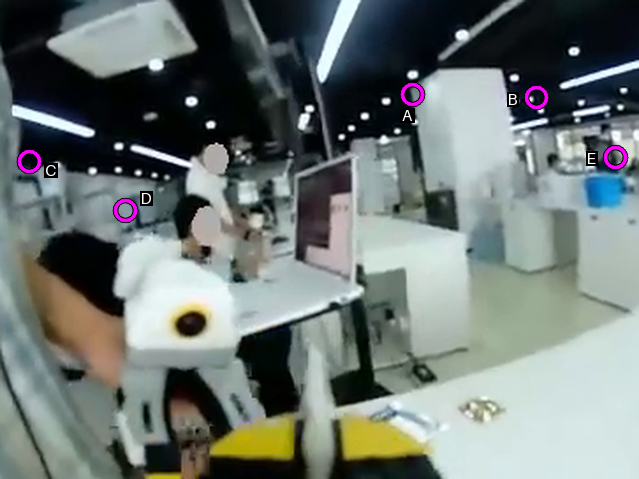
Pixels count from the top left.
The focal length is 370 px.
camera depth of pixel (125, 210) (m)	5.4
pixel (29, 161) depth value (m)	4.2
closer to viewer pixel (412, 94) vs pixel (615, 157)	pixel (615, 157)
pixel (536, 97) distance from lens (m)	4.8
